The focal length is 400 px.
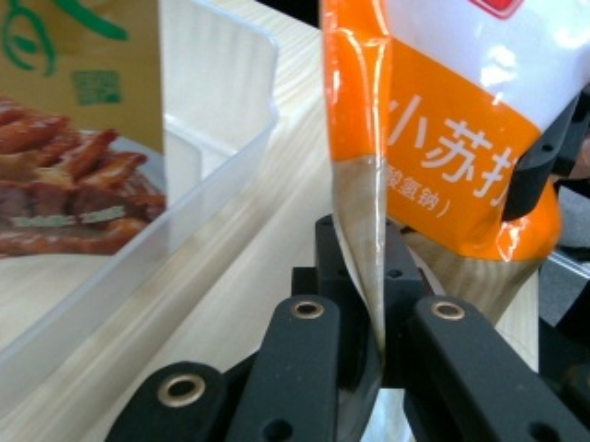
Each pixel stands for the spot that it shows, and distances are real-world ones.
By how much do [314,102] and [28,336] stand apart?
0.307m

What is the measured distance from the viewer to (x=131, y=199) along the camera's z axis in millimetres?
189

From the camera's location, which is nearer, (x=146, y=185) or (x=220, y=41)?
(x=146, y=185)

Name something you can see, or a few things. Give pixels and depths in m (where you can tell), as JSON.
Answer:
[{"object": "leaning packet", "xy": [37, 120], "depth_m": 0.145}, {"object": "orange band", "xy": [450, 157]}]

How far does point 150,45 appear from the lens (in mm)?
139

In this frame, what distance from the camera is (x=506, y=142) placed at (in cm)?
11.6

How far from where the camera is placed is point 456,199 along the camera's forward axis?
0.125 m

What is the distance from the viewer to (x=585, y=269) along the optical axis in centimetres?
134.1

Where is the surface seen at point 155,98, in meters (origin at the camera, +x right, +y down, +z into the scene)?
(-0.052, -0.046, 0.154)

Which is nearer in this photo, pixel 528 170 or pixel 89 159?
pixel 528 170

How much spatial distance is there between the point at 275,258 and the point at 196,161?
9.7 cm

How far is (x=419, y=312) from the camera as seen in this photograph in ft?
0.237

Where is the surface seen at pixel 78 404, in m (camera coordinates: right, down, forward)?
(-0.091, 0.077, 0.173)

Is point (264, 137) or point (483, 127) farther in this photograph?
point (264, 137)

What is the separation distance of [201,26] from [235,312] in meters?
0.186

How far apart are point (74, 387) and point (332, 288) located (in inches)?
5.87

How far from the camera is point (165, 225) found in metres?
0.188

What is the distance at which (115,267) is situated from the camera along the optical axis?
0.166 meters
